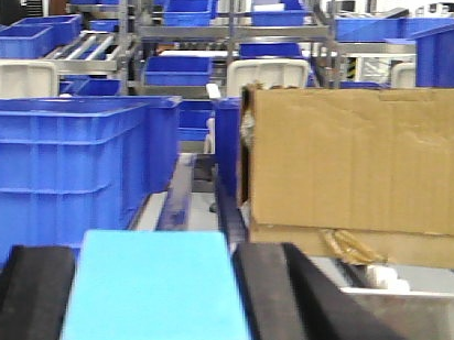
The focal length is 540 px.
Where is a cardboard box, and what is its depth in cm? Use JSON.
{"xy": [371, 171], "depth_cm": 59.3}
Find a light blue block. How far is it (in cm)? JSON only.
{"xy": [158, 315], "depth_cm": 8.8}
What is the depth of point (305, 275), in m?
0.10
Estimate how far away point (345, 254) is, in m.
0.60
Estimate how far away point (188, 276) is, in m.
0.10
